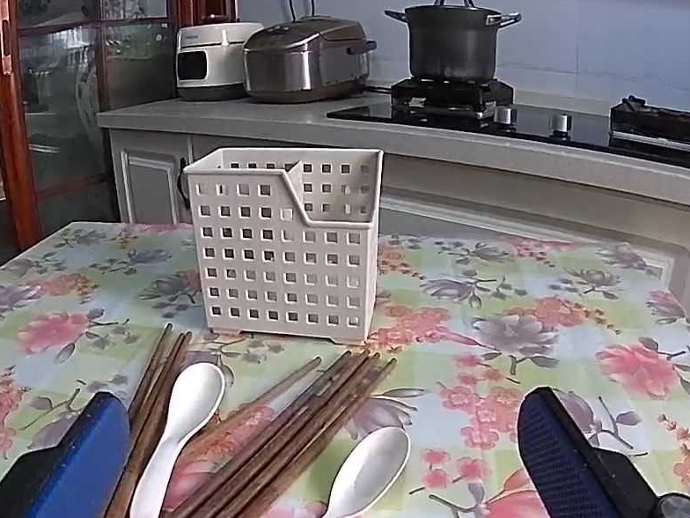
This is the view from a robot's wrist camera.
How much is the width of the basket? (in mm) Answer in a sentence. The span of the basket from edge to edge is 146 millimeters.
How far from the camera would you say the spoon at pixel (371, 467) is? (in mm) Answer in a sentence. The spoon at pixel (371, 467) is at a depth of 305 millimeters.
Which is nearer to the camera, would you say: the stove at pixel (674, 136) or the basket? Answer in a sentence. Of the stove at pixel (674, 136) and the basket, the lower depth value goes to the basket.
